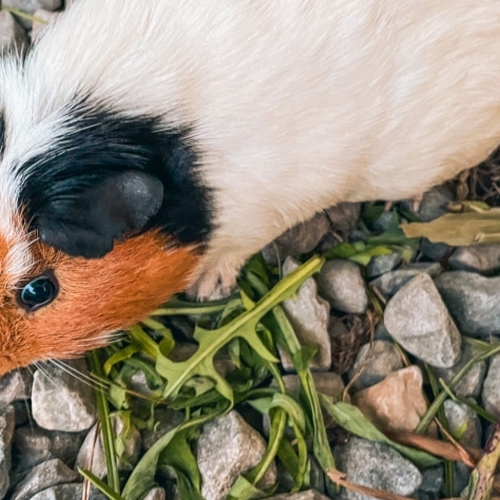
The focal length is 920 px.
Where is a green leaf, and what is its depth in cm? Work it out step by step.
Pixel: (227, 334)
Opposite edges: (164, 393), (322, 263)
Size in pixels = √((322 − 164)² + (393 − 263)²) = 205 px
Actual size ≈ 6.7 cm
Distance = focal length × actual size / size in pixels = 920 × 6.7 / 205 = 30.1 cm
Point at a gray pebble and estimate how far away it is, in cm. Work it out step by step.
Pixel: (308, 321)
Opposite edges: (293, 258), (320, 369)
Size in pixels = √((320 − 293)² + (369 − 258)²) = 114 px
Actual size ≈ 3.8 cm
Distance = focal length × actual size / size in pixels = 920 × 3.8 / 114 = 30.7 cm
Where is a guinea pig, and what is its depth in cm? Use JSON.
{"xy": [230, 104], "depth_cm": 27.1}
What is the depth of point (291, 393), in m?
0.297
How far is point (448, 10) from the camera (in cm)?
28.3
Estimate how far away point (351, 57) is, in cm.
27.5
